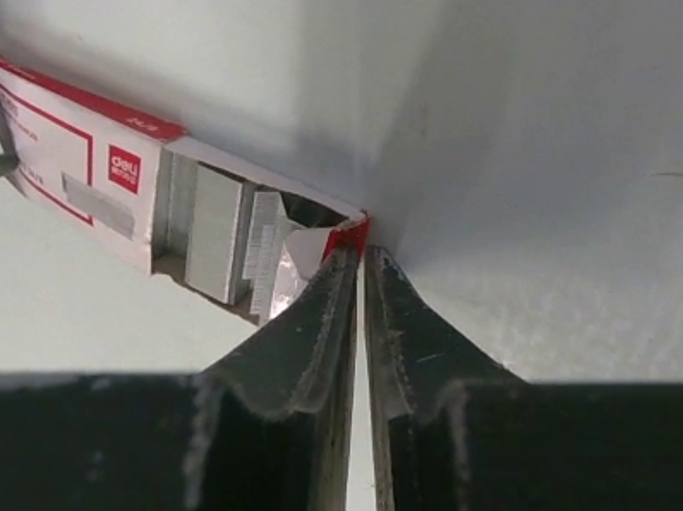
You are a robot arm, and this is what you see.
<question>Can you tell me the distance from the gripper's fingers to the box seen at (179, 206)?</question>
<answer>4.4 cm</answer>
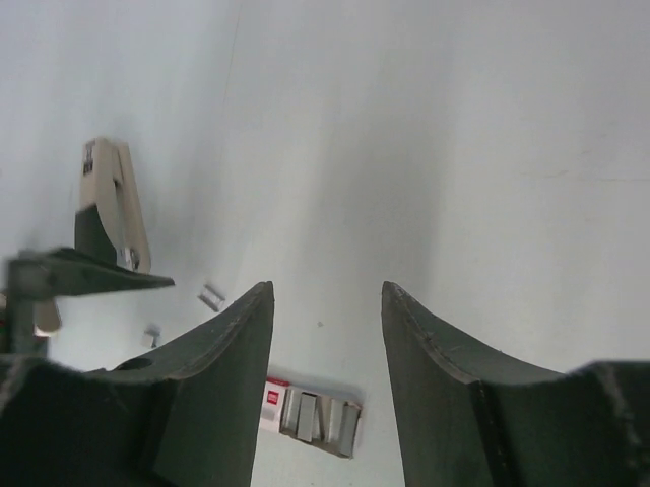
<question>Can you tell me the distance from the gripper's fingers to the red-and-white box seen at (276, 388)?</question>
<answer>19.8 cm</answer>
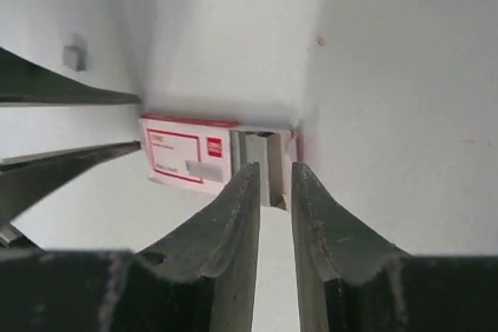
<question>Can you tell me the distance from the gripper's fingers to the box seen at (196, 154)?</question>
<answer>9.3 cm</answer>
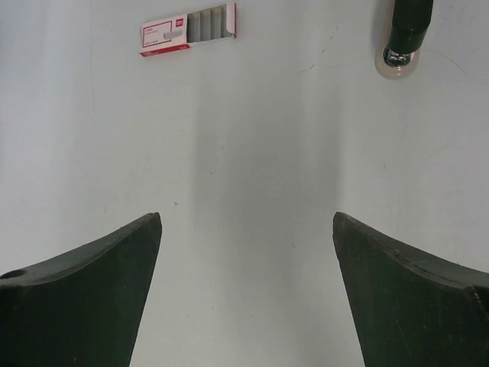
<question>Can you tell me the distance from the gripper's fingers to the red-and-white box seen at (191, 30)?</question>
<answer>29.5 cm</answer>
